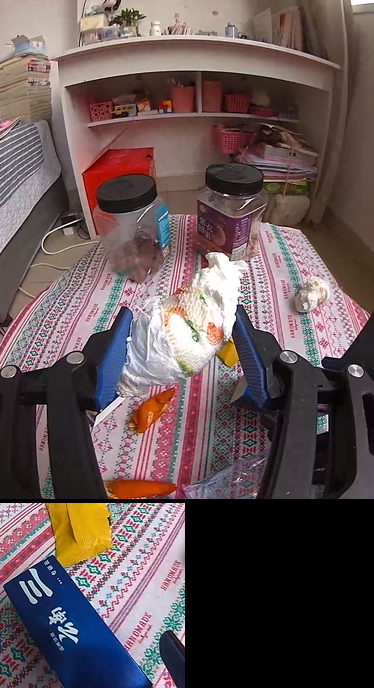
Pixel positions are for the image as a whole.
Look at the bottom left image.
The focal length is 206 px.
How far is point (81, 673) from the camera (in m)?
0.105
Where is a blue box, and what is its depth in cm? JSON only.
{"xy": [78, 640], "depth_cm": 11.4}
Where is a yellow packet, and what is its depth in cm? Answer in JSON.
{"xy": [81, 523], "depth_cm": 20.1}
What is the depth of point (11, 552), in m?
0.213
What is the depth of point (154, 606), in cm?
18.0
